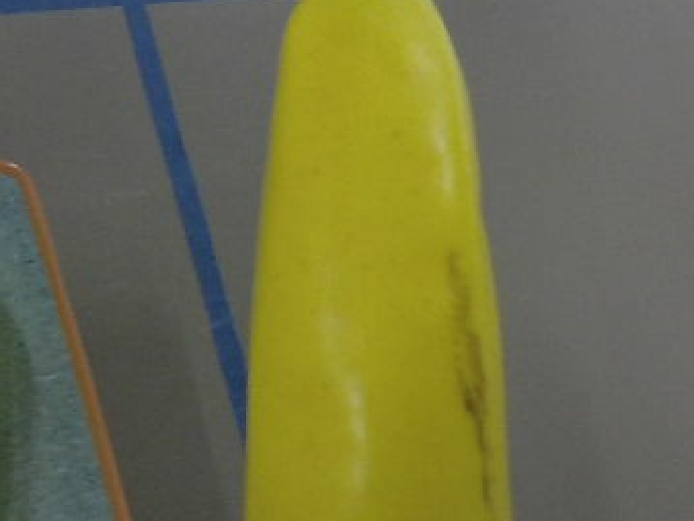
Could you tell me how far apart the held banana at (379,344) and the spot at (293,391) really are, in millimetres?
15 mm
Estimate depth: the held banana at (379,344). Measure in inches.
5.2 in
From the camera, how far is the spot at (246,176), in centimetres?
36.2 cm
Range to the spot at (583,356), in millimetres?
428 mm
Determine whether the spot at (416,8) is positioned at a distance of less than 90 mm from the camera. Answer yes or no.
no
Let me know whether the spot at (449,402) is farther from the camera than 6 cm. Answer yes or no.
yes
